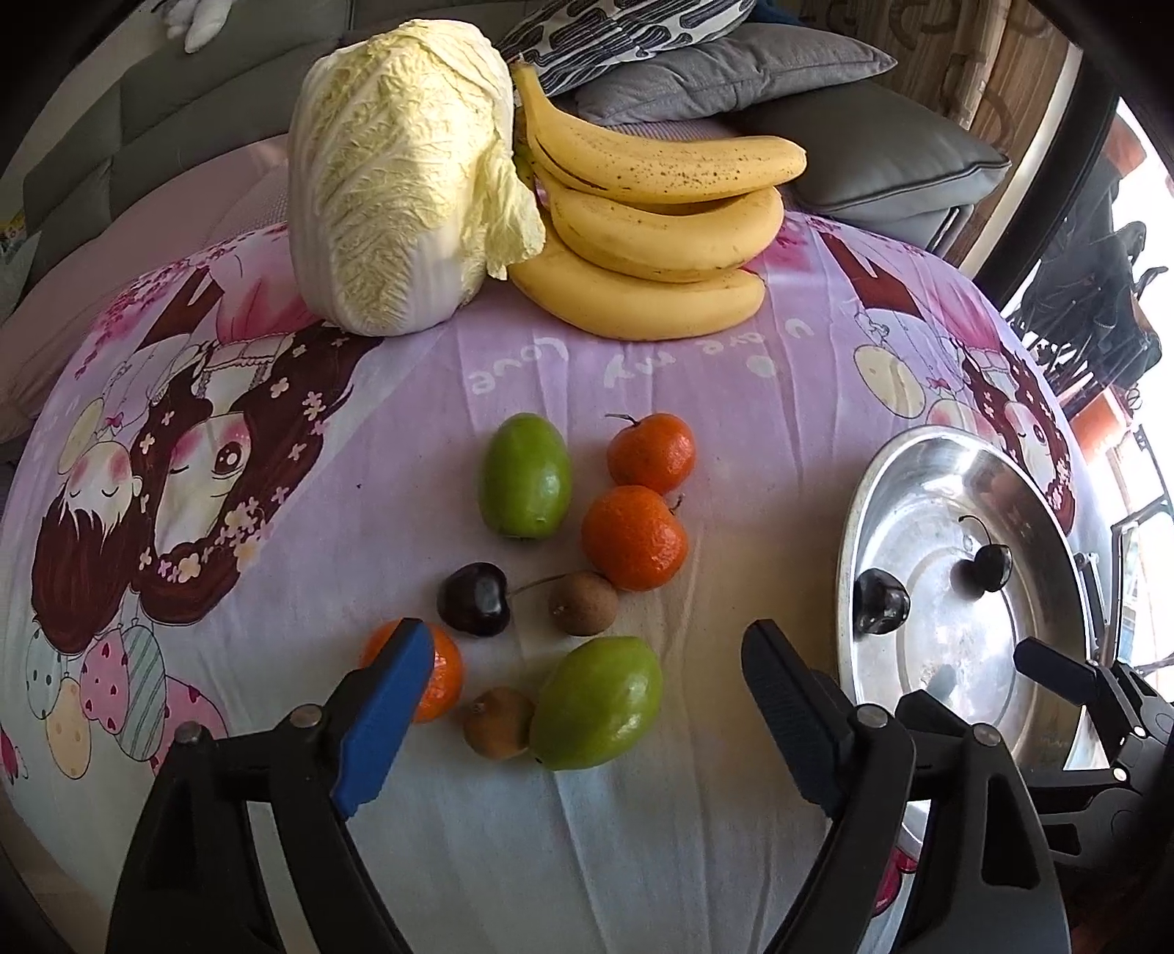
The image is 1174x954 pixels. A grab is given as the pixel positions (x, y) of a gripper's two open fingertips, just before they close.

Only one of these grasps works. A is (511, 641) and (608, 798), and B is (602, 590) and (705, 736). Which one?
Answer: A

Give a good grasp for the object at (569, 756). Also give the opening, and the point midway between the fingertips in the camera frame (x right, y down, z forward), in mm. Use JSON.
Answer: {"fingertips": [[530, 641], [606, 790]], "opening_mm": 61, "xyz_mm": [-6, 74, 144]}

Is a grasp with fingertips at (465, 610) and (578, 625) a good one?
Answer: No

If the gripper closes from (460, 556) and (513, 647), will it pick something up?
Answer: Yes

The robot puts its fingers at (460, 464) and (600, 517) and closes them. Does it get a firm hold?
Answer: No

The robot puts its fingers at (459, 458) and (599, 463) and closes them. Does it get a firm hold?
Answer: Yes

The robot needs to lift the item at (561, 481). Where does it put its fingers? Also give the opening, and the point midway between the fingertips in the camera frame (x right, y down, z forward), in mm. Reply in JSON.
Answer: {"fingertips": [[440, 514], [605, 459]], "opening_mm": 72, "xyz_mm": [-25, -8, 181]}

